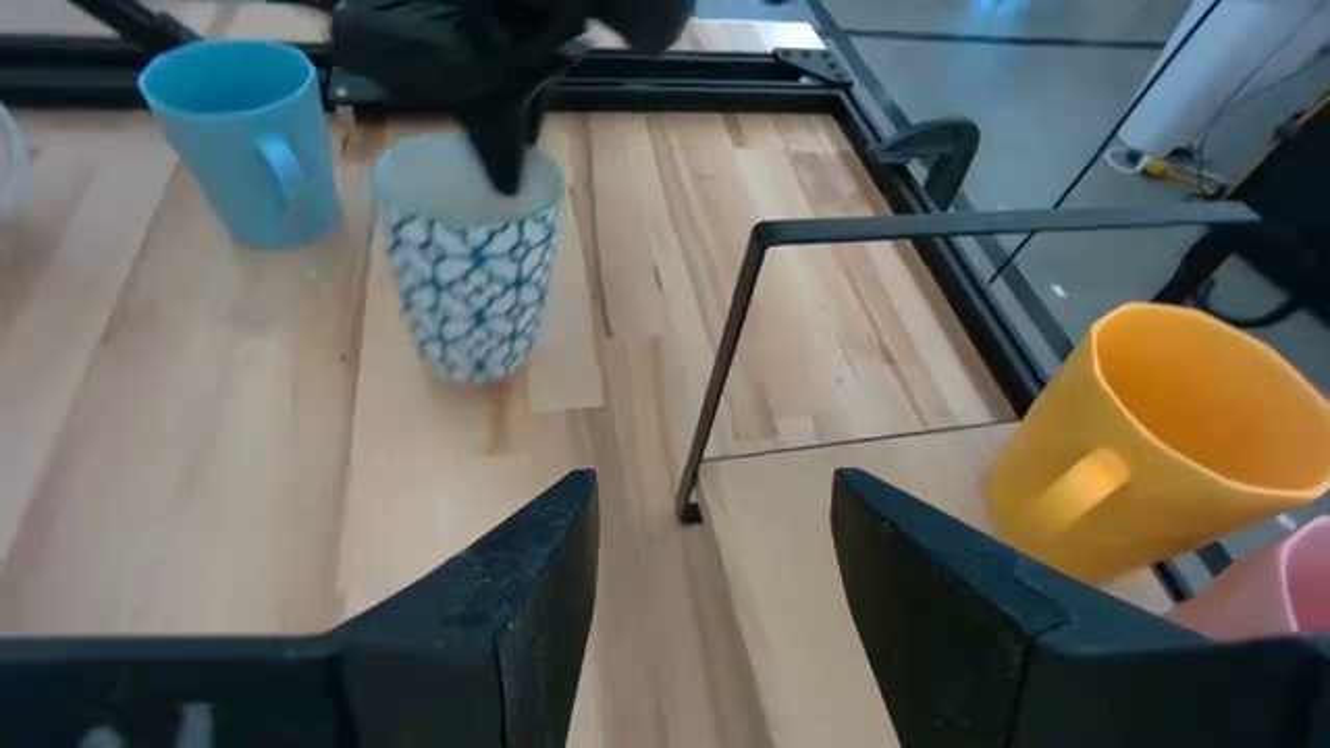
### Quick one: in the image, is the patterned mug at <472, 237> right of the orange mug at <1110, 489> or left of it?
left

### Would a person carrying the light blue mug at <229, 90> over to the orange mug at <1110, 489> have to move it toward the right or the left side of the photo?
right

### depth relative to the camera, the light blue mug at <229, 90> vs the orange mug at <1110, 489>: farther or closer?
farther

### Tell me whether the pink ceramic mug at <1268, 599> is left or right of the patterned mug at <472, 237> in the image.
right

### The orange mug at <1110, 489> doesn't move. Which direction in the frame, up or down, does the patterned mug at <472, 237> have to travel to reach it?
down

